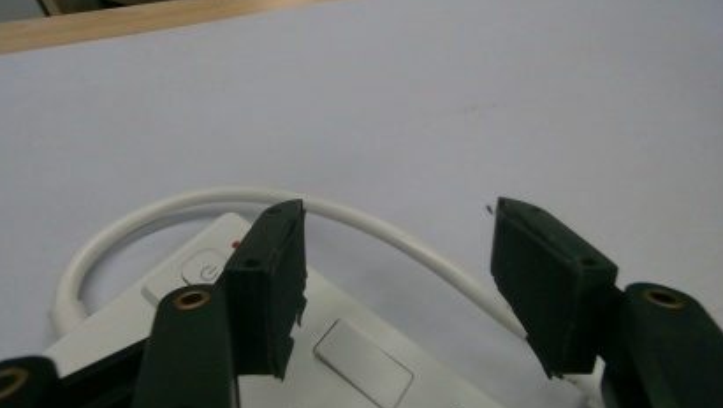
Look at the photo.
Camera-to-point column 43, row 53 range?
Answer:
about 24.9 cm
How far back from the lens is point column 342, row 345?
Answer:
about 11.9 cm
At which pixel can you see any strip, and how far away, in centimeters?
Answer:
column 365, row 364, 11.6 cm
